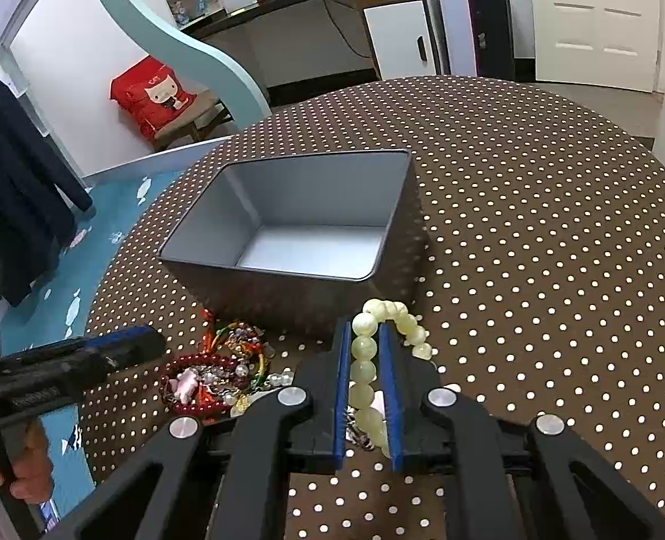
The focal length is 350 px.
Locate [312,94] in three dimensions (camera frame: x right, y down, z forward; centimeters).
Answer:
(-16.0, -122.3, 224.1)

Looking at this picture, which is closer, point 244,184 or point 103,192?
point 244,184

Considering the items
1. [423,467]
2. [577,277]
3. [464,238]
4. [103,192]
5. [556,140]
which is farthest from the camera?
[103,192]

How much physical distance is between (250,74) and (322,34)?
58.4 centimetres

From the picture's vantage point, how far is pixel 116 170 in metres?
1.169

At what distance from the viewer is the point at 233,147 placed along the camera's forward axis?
0.420m

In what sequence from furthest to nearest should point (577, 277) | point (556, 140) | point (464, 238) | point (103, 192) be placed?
1. point (103, 192)
2. point (556, 140)
3. point (464, 238)
4. point (577, 277)

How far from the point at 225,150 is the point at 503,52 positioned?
5.012ft

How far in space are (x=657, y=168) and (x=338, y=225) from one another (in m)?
0.281

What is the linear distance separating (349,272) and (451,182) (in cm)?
11.1

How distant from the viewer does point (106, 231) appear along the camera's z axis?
0.996 meters

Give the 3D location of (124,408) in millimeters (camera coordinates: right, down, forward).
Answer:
(-159, 107, 217)

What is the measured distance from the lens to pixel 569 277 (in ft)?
0.574

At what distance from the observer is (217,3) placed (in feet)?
5.500

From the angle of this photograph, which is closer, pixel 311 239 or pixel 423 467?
pixel 423 467

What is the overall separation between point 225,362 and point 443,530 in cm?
15.3

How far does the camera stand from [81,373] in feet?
0.481

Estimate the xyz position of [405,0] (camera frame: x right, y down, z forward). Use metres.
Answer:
(0.278, -1.102, 1.102)

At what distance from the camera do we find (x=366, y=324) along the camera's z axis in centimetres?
11.9

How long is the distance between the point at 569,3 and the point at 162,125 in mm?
2275

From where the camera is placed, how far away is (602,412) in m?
0.124

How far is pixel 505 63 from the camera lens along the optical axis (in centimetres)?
131.1

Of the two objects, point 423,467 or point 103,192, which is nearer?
point 423,467
